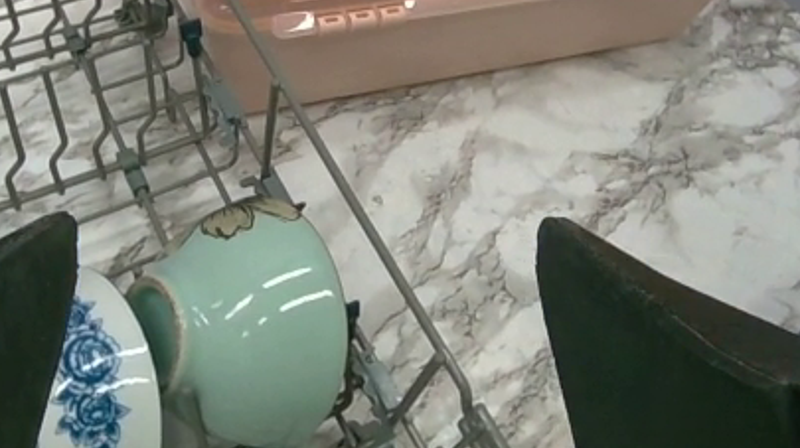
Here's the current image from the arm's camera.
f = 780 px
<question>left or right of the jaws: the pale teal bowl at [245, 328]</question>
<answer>left</answer>
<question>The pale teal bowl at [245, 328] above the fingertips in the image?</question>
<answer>No</answer>
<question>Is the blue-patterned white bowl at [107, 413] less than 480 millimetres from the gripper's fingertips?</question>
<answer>Yes</answer>
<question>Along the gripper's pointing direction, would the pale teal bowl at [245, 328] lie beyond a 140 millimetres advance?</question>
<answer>No</answer>
